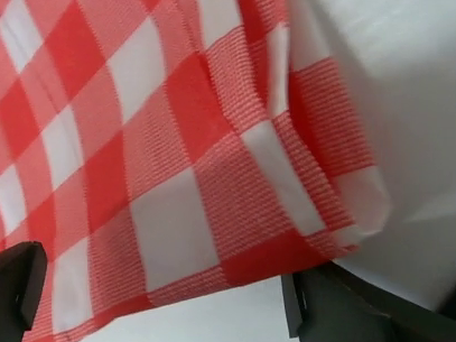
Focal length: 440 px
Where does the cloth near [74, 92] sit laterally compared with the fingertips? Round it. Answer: For the cloth near [74, 92]: 4 cm to the left.
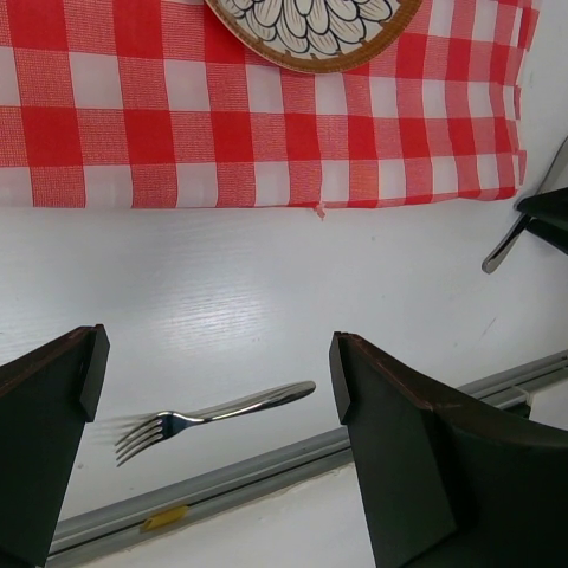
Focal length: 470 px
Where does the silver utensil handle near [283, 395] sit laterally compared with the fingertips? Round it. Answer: For the silver utensil handle near [283, 395]: 5 cm to the right.
